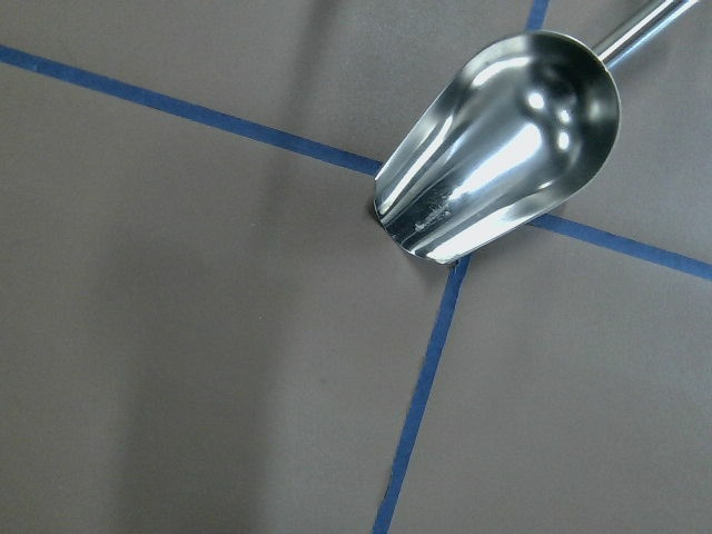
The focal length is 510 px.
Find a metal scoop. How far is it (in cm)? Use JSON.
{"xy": [520, 130], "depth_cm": 31.1}
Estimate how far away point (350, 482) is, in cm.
33.3
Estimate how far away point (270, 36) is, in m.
0.32
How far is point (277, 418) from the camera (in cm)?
33.0
